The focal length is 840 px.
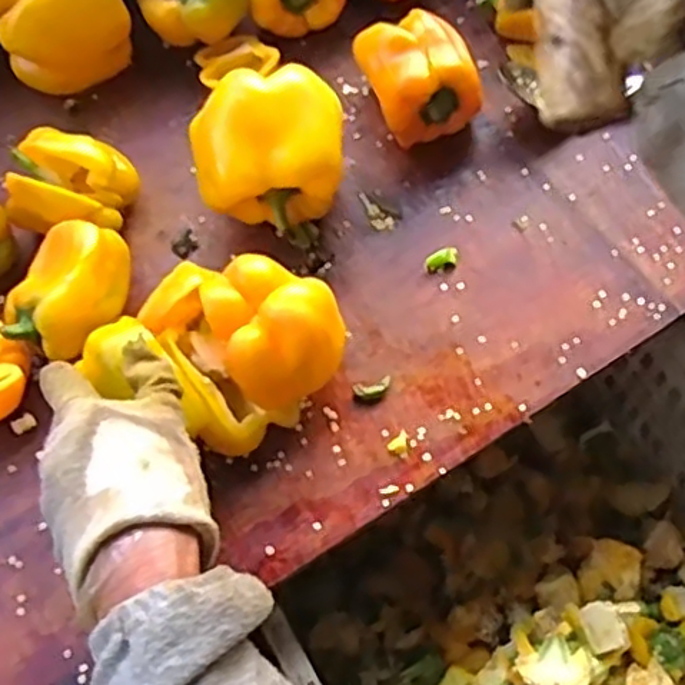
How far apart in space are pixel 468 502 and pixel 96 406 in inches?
15.96

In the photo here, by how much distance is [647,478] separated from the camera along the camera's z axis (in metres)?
0.74

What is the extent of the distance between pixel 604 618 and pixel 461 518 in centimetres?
16.6

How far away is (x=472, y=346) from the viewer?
0.54 meters

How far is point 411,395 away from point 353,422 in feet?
0.13

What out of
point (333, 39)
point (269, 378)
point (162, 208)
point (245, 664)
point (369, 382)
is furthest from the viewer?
point (333, 39)

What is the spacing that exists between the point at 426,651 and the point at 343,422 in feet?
0.66

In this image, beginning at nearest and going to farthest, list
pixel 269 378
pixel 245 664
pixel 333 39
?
pixel 245 664, pixel 269 378, pixel 333 39

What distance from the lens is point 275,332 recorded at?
469 millimetres

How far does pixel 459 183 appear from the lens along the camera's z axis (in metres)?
0.59

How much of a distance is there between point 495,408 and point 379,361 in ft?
0.26

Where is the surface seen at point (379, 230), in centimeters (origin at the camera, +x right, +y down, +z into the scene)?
(2.6, -7.7, 58.1)

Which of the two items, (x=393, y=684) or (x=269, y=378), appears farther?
(x=393, y=684)

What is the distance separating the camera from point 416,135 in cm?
59.8

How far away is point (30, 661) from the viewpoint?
0.46 m

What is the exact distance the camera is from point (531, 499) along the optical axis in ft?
2.40

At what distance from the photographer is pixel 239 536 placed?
493 mm

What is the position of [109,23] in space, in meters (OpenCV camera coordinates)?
(-0.165, -0.226, 0.600)

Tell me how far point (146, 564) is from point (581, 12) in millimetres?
269

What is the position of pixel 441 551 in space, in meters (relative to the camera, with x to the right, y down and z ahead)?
(0.080, 0.170, 0.684)

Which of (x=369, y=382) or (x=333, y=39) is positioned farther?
(x=333, y=39)

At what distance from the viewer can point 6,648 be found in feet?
1.54

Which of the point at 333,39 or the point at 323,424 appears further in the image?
the point at 333,39
